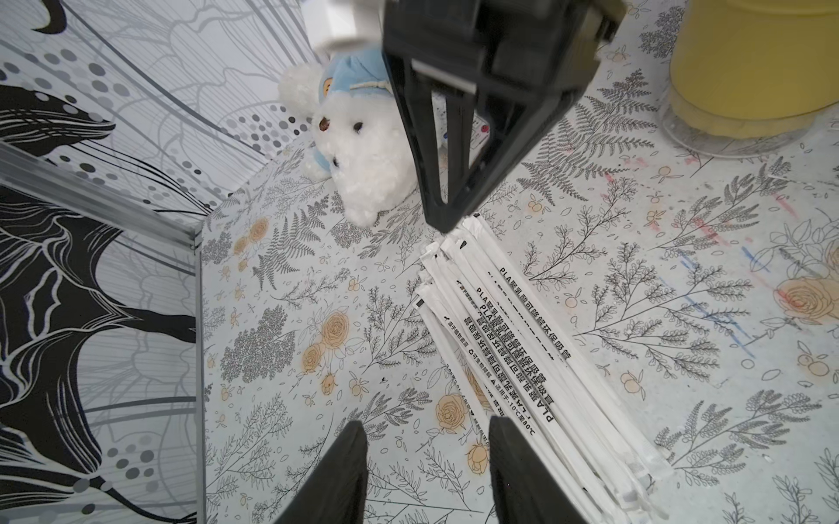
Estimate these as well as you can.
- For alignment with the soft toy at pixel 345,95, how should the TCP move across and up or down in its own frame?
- To center the soft toy at pixel 345,95 on the tool axis, the gripper moves 8.3 centimetres to the left and 9.6 centimetres up.
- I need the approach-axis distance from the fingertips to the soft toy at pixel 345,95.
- 28.7 centimetres along the approach axis.
